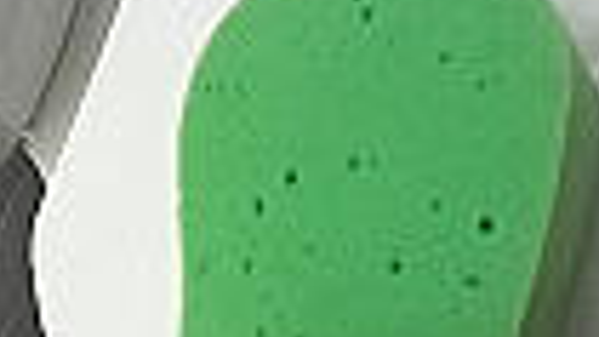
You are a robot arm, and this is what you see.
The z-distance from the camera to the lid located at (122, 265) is 10.8 in.
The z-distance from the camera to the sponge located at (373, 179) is 4.9 in.
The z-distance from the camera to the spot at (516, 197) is 4.1 in.
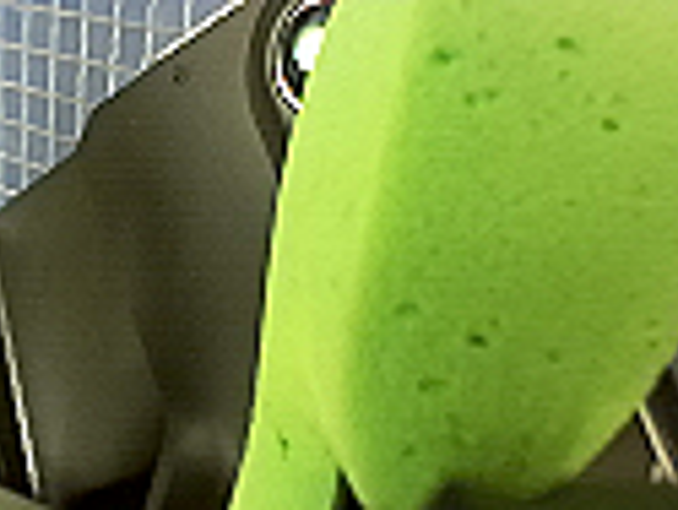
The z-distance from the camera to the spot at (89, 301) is 12.9 in.
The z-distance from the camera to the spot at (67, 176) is 13.4 in.
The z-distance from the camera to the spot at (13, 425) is 14.2 in.
